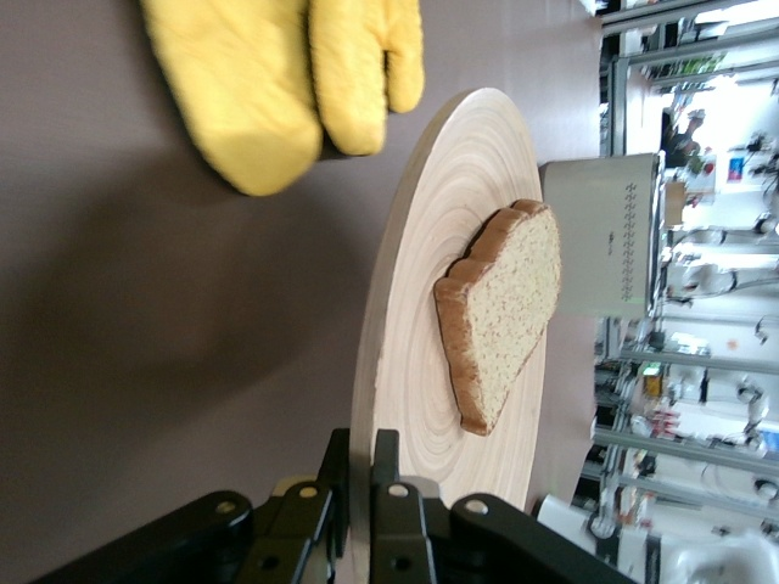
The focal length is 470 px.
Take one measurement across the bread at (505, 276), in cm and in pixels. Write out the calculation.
Real size ≈ 11.8 cm
Opposite edges: (451, 379), (543, 205)
Size in the image = √((543 − 451)² + (379 − 205)²) = 197 px
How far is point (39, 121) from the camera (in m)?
0.175
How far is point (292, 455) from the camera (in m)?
0.304
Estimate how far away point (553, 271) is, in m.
0.312
